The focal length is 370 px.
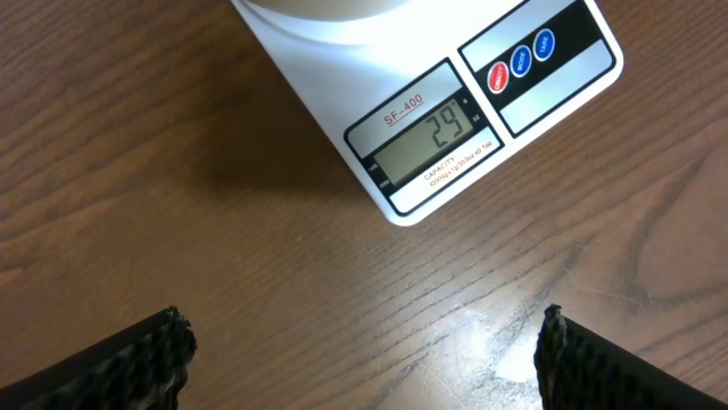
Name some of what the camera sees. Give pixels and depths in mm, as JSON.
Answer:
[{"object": "blue buttons", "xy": [545, 46], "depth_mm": 191}, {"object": "LCD display", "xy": [427, 134], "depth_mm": 193}, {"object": "red button", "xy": [498, 78], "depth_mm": 192}]

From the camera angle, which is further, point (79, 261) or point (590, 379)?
point (79, 261)

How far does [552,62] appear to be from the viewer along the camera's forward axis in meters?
0.192

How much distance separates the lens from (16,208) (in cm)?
21.8

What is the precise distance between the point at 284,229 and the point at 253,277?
0.034 m

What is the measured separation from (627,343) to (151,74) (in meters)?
0.320

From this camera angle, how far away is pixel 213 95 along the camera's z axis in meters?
0.214

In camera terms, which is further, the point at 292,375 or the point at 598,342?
the point at 292,375

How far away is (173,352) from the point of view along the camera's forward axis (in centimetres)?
9.3

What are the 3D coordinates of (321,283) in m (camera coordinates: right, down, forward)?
(-0.027, 0.045, 0.217)

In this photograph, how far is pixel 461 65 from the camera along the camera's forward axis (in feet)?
0.623

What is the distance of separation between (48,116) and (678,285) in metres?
0.383

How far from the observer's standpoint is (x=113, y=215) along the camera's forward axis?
8.54 inches

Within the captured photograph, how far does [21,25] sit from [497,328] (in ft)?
1.083

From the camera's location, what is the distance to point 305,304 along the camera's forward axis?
8.55 inches

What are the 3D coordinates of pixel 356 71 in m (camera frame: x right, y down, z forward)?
(-0.005, -0.068, 0.188)

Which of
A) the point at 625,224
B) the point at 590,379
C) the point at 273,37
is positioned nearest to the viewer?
the point at 590,379

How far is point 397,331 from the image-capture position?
8.54 inches
